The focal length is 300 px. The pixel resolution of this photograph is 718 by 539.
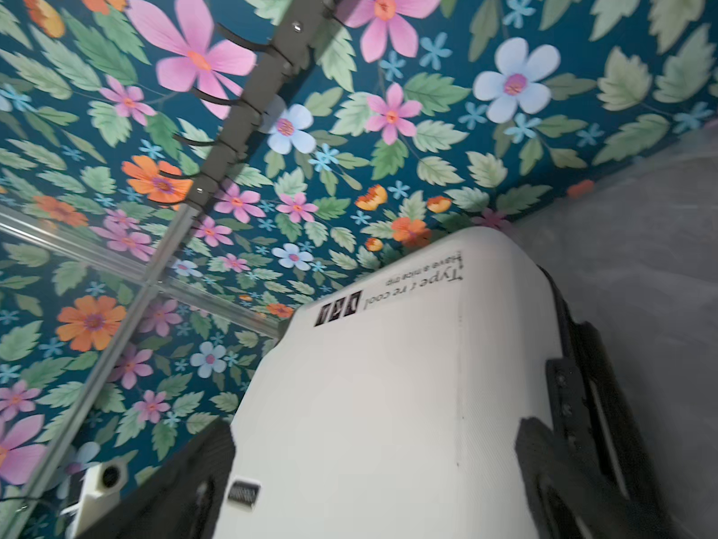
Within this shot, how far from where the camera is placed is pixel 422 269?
324 millimetres

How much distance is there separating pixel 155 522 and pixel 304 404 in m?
0.28

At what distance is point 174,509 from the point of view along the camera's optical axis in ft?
0.24

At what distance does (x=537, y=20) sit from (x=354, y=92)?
8.10 inches

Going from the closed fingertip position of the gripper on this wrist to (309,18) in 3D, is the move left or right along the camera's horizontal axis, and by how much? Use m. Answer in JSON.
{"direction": "left", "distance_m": 0.050}

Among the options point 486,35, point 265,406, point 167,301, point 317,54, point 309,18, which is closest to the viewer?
point 309,18

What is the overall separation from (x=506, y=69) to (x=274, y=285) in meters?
0.65

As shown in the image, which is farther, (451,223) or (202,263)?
(202,263)

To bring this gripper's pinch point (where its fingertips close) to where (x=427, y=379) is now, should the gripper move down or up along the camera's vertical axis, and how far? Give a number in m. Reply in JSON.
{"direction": "down", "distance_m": 0.031}

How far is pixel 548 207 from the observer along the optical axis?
1.482ft

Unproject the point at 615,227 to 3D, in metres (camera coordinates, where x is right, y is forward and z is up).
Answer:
(0.317, 0.358, 0.049)

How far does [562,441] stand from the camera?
0.249 ft

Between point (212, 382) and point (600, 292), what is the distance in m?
0.88

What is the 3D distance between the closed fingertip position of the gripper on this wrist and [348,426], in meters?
0.18

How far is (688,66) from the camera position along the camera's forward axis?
0.30m

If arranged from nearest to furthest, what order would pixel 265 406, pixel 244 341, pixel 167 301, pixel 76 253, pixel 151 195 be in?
pixel 265 406, pixel 151 195, pixel 76 253, pixel 167 301, pixel 244 341

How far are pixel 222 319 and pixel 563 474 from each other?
3.136 ft

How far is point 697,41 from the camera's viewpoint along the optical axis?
279 mm

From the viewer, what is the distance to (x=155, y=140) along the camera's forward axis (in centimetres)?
46.7

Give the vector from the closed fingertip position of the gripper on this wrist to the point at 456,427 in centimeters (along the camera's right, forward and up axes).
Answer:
(6.2, 10.3, -4.9)

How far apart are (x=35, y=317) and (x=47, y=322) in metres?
0.02

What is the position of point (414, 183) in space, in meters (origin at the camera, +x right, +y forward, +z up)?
(0.091, 0.472, 0.129)

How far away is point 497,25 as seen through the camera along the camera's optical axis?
30.0 cm

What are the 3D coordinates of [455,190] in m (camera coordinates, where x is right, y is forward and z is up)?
(0.155, 0.470, 0.118)

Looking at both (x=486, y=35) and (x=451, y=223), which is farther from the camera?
(x=451, y=223)

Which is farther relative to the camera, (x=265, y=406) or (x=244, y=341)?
(x=244, y=341)

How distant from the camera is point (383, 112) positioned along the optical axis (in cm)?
39.0
